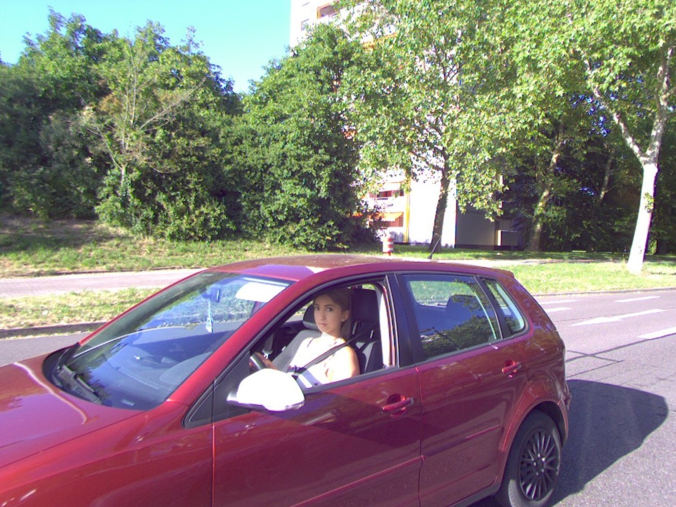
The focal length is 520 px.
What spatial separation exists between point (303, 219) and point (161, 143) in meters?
6.28

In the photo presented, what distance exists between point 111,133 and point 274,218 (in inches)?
290

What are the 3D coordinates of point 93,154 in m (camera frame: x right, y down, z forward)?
(-9.33, -3.64, 19.88)

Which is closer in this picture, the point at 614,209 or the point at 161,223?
the point at 161,223

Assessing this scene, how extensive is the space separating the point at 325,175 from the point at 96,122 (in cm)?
935

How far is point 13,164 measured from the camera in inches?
736

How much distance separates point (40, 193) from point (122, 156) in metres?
3.13

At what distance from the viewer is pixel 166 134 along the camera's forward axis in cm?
1880

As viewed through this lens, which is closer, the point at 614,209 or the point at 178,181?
the point at 178,181

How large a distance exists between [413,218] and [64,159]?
33.4 meters

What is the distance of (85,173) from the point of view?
19576 mm

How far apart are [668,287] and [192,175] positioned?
18656 millimetres

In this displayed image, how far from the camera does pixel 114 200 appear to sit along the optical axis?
1865cm

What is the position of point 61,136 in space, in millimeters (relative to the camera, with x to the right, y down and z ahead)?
(-10289, -4187, 19398)

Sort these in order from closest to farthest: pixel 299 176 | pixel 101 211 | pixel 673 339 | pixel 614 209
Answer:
pixel 673 339 < pixel 101 211 < pixel 299 176 < pixel 614 209

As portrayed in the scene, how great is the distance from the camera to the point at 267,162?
22.6m

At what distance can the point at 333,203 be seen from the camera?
936 inches

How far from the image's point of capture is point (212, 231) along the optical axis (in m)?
20.5

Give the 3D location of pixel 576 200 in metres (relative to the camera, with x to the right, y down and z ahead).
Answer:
(18.68, -4.00, 40.62)

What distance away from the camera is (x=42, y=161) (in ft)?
65.3

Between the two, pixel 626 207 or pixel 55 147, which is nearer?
pixel 55 147

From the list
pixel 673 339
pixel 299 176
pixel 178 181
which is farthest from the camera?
pixel 299 176

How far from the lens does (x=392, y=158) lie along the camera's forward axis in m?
21.4
